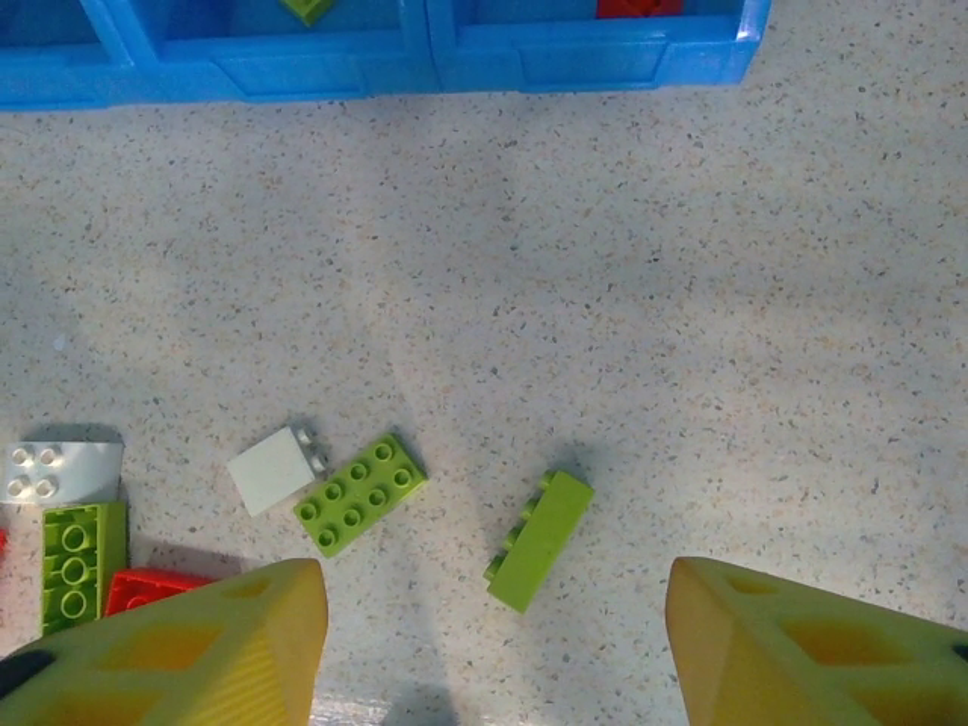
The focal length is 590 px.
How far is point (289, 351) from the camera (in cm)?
32.4
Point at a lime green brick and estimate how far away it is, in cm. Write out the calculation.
Position in the image: (516, 573)
Opposite edges: (500, 600), (575, 478)
Size in pixels = √((575 − 500)² + (600 − 478)²) = 143 px
Real size ≈ 6.3 cm
Distance = focal length × real size ÷ size in pixels = 590 × 6.3 ÷ 143 = 26.0 cm
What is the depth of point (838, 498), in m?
0.281
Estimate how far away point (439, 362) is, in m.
0.313
